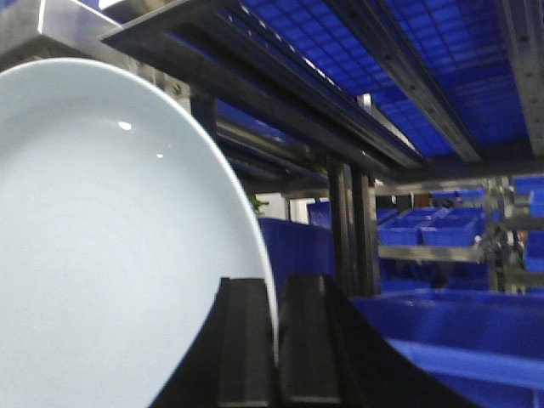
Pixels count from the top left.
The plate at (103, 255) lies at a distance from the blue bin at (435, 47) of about 604 mm.
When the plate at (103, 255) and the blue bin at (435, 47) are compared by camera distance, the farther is the blue bin.
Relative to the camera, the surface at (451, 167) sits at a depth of 1104 mm.
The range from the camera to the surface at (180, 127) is 138 mm.
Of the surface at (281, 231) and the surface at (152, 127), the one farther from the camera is the surface at (281, 231).
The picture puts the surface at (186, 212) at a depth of 147 mm.
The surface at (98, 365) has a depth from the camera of 152 mm.
